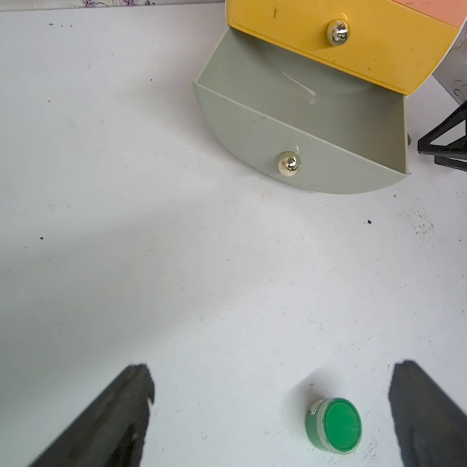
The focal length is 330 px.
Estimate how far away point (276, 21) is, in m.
0.34
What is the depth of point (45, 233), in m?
0.28
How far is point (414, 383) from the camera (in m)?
0.08
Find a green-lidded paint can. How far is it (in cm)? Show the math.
Position in the image: (334, 422)
Edges: (306, 425), (360, 425)
Size in the image = 360 - 306 = 54 px
Real size ≈ 4.2 cm
Depth = focal length * real size / size in the image = 330 * 4.2 / 54 = 25.7 cm
